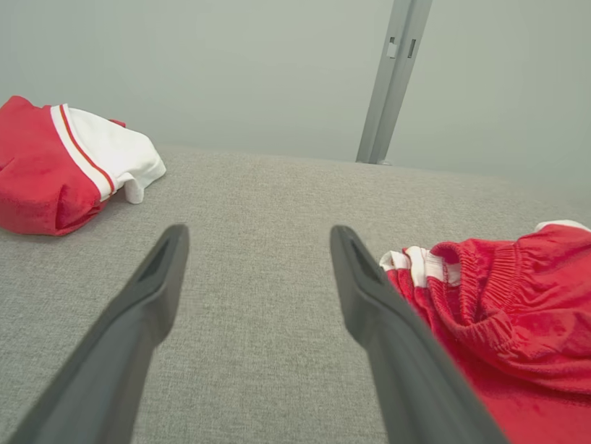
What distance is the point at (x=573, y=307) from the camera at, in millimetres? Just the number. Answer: 231
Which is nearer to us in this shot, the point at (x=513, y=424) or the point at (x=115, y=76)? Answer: point at (x=513, y=424)
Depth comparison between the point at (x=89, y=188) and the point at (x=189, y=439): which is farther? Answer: point at (x=89, y=188)
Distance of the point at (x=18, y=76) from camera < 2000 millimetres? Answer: yes
